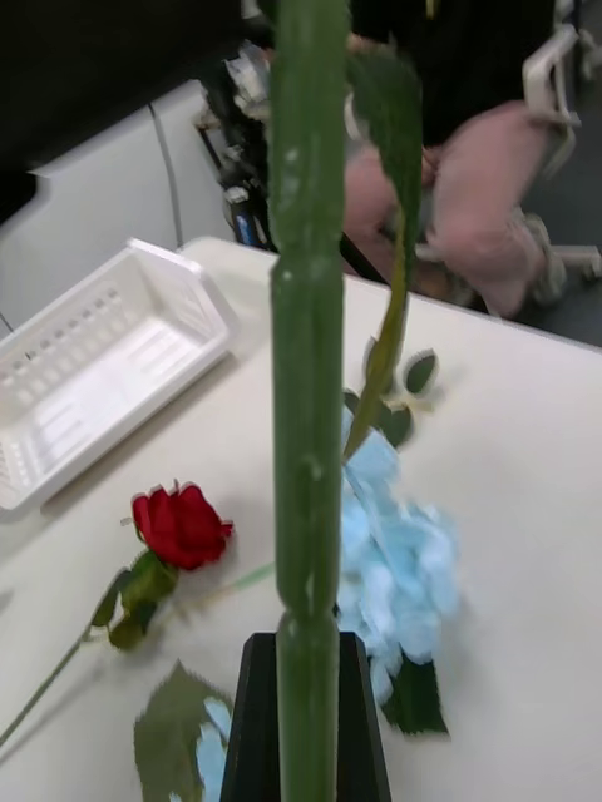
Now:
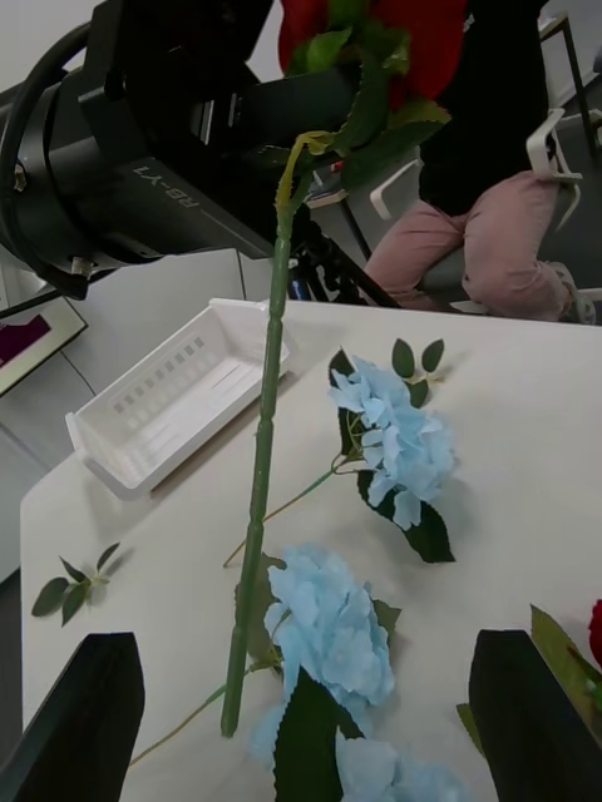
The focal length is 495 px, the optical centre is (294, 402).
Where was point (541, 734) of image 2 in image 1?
on the gripper
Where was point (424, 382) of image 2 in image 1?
[406, 411]
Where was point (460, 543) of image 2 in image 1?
[454, 701]
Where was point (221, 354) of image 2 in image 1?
[142, 311]
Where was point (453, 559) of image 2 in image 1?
[444, 729]
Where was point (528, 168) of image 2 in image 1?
[521, 98]
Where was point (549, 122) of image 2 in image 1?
[553, 42]
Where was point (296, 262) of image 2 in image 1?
[243, 193]
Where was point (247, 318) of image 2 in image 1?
[175, 276]
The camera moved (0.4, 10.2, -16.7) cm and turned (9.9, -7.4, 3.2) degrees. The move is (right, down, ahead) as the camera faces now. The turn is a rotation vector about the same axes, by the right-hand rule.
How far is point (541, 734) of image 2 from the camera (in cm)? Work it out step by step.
In image 1: it moves with the camera, so can't triangulate
Estimated depth ≈ 7.8 cm
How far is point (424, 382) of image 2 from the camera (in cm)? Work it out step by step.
In image 1: (406, 411)
Lens distortion: small
Corrected for the turn = (406, 411) rotated by (-9.9, 7.4, -3.2) degrees = (481, 491)
Shift in y = 491 − 382 = 109 px
Pixels from centre = 491 − 402 = 89 px
Depth = (focal length × move down − pixels from centre × move ahead) ÷ shift = (495 × 10.2 − 89 × (-16.7)) ÷ 109 = (5049 − (-1486.3)) ÷ 109 = 6535.3 ÷ 109 = 60.0 cm
